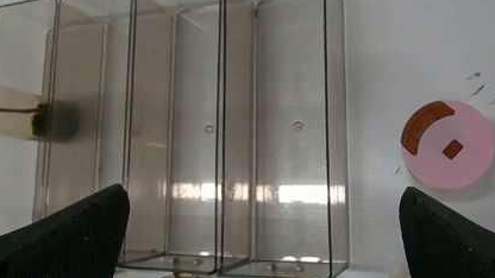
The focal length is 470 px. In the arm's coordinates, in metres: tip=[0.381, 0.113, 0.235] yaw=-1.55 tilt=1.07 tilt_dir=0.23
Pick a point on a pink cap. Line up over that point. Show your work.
Pink cap: at (449, 138)
Where the gripper would land: (377, 203)
Offset right in the picture ≈ 0.055 m
Offset up in the picture ≈ 0.032 m
Picture right, in the arm's axes = (cos(yaw), sin(yaw)) = (cos(-1.55), sin(-1.55)) = (0.021, -1.000)
Picture up, in the arm's axes = (-sin(yaw), cos(yaw)) = (1.000, 0.021)
Move = offset right × picture right + offset up × picture up = 0.055 × (0.021, -1.000) + 0.032 × (1.000, 0.021) = (0.033, -0.054) m
New position = tip + move = (0.381, 0.113) + (0.033, -0.054) = (0.414, 0.059) m
Distance to move = √(0.033² + (-0.054)²) = 0.063 m
Already lined up (within 0.02 m)? 0.063 ≥ 0.02, so no
